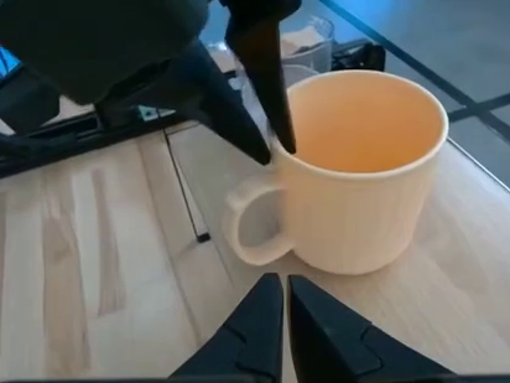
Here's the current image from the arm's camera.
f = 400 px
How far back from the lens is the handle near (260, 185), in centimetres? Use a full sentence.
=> Seen from the camera, the handle near (260, 185) lies at a depth of 20.0 centimetres.
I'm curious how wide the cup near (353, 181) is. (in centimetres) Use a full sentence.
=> The cup near (353, 181) is approximately 8.3 centimetres in width.
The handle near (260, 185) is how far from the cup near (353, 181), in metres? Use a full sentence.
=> Measured point to point, the cup near (353, 181) and the handle near (260, 185) are 0.045 metres apart.
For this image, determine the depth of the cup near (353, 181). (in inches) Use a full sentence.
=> From where the picture was taken, the cup near (353, 181) is about 7.2 inches away.
